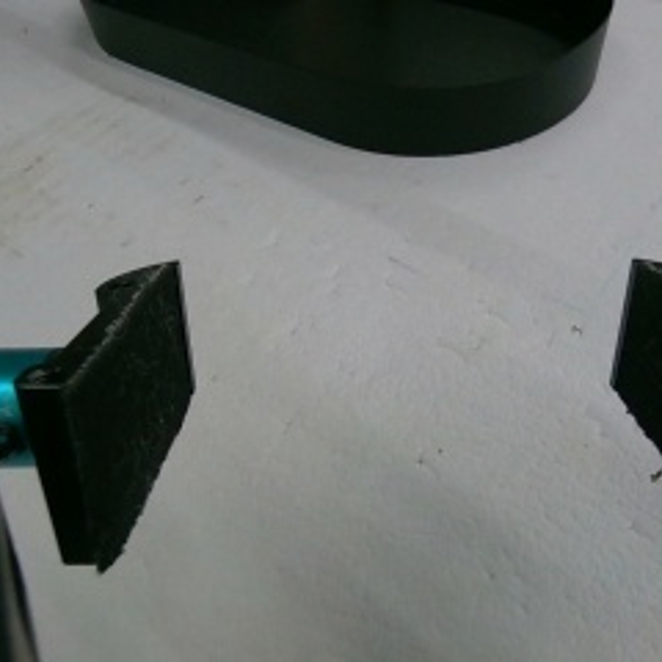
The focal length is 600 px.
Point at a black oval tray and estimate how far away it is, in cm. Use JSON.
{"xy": [393, 95], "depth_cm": 22.2}
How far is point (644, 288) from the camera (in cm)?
10.1
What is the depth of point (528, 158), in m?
0.233
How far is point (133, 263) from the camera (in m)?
0.213
